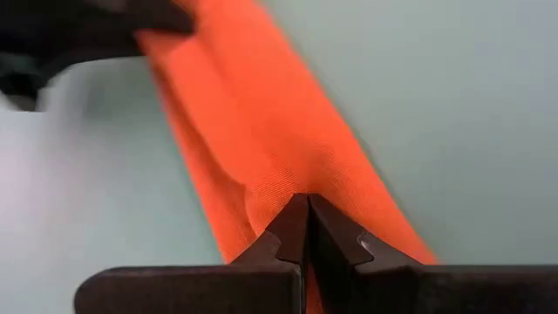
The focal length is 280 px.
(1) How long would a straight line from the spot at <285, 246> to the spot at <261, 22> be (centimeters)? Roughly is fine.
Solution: About 10 centimetres
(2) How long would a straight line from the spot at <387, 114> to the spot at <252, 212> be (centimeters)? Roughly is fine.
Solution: About 7 centimetres
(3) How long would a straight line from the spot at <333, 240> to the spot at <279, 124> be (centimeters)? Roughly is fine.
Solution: About 6 centimetres
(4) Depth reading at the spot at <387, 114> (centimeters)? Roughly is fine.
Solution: About 11 centimetres
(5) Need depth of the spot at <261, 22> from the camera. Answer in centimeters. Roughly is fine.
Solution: About 13 centimetres
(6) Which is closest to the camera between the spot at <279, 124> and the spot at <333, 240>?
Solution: The spot at <333, 240>
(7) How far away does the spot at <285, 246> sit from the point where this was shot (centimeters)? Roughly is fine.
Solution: About 7 centimetres
